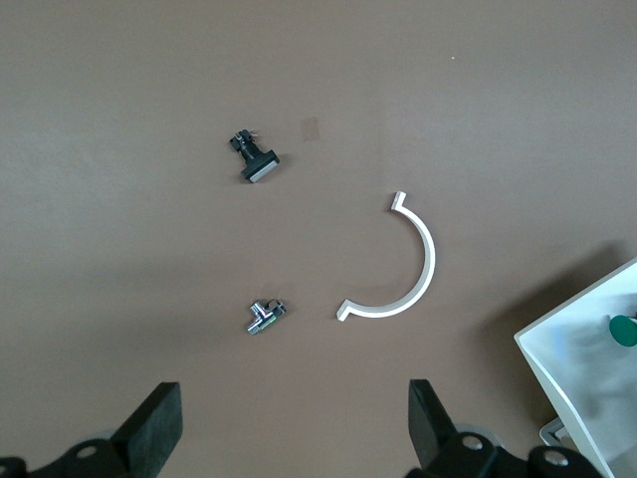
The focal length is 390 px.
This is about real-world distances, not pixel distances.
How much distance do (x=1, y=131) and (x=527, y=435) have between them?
862 mm

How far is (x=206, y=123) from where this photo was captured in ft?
1.670

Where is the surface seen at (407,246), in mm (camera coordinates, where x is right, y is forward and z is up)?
(121, 543, -4)

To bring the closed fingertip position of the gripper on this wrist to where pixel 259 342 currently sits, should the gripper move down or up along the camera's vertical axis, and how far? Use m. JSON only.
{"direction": "down", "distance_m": 0.078}

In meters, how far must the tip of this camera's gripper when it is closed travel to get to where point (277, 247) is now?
0.378

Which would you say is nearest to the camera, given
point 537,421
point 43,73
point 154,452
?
point 154,452

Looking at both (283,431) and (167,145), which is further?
(283,431)

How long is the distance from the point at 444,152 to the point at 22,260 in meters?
0.594

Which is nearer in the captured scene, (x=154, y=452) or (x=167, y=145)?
(x=154, y=452)

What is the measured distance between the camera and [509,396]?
1.907ft

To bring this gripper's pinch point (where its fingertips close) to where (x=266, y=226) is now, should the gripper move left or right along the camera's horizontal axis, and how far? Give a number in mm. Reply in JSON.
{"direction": "left", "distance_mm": 66}

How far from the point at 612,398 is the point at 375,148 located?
48.5 cm

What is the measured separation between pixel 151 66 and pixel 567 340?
0.656 metres

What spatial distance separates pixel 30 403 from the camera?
0.544m

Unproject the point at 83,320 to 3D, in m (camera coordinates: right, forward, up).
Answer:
(-0.332, 0.533, -0.107)

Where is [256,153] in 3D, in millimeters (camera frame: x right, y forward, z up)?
(-85, 501, 116)

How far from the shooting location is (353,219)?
21.06 inches

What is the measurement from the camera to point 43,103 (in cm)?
49.6

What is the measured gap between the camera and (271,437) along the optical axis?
0.569 meters

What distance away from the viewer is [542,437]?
0.573 m

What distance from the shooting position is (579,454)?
0.095m

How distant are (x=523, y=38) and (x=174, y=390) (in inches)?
23.50

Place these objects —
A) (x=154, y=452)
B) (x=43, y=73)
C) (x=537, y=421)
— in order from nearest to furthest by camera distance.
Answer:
(x=154, y=452)
(x=43, y=73)
(x=537, y=421)

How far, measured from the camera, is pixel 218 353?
54.9cm

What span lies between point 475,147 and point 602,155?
0.611 ft

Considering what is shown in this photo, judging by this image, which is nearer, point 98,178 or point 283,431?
point 98,178

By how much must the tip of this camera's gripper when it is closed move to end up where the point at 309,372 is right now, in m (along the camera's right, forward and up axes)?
(-0.008, 0.395, -0.126)
